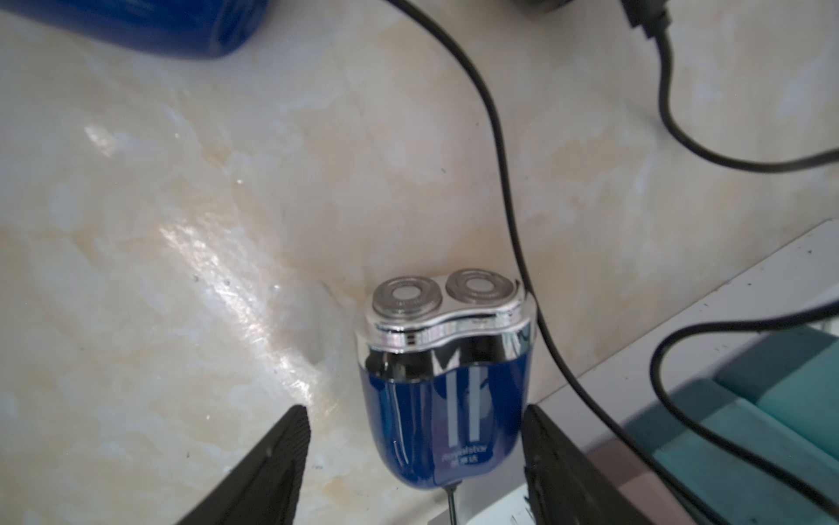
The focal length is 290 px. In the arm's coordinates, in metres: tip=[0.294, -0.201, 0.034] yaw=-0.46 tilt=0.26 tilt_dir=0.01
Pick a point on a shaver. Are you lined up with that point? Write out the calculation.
Shaver: pixel (443, 381)
Spot straight below the gripper: (415, 422)
Offset right in the image: about 0.005 m
Offset up in the image: about 0.023 m
Image right, in the arm's axes = (cos(yaw), sin(yaw)) = (cos(-0.46), sin(-0.46)) = (0.896, -0.444)
Image up, in the arm's axes = (-sin(yaw), cos(yaw)) = (0.444, 0.896)
Move = offset right * image right + offset up * image up = 0.005 * (0.896, -0.444) + 0.023 * (0.444, 0.896) = (0.015, 0.018) m
New position = tip + move = (0.294, -0.201) + (0.015, 0.018) = (0.309, -0.183) m
Distance to move = sqrt(0.015^2 + 0.018^2) = 0.023 m
Lined up (within 0.02 m)? 0.023 >= 0.02, so no
